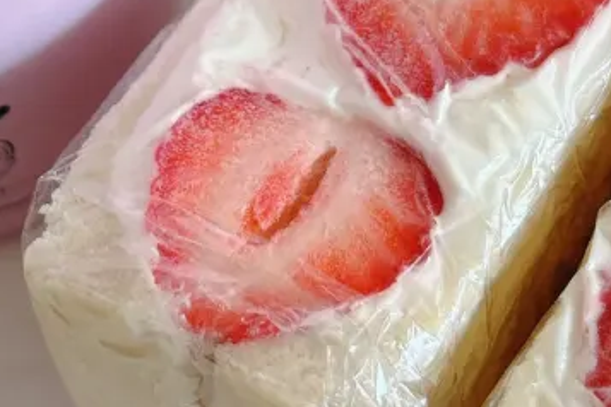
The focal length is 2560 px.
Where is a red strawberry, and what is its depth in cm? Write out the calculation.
Pixel: (283, 212)
Edges: (146, 226), (440, 195)
Size in pixels = √((440 - 146)² + (226 - 195)²) = 296 px
Physical size ≈ 3.0 cm
Distance = focal length · physical size / size in pixels = 2560 · 3.0 / 296 = 25.9 cm
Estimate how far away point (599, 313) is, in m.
0.255
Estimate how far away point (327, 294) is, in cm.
25.4
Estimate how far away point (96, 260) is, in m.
0.258
